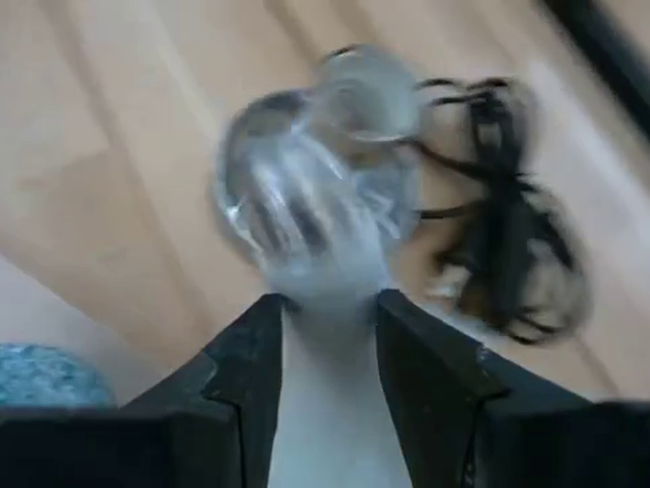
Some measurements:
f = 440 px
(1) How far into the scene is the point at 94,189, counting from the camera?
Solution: 7.1 in.
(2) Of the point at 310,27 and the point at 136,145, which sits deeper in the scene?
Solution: The point at 310,27.
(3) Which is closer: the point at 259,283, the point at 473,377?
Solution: The point at 473,377.
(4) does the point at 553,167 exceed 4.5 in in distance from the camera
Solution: Yes.
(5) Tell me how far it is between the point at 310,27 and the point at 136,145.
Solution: 4.8 in.
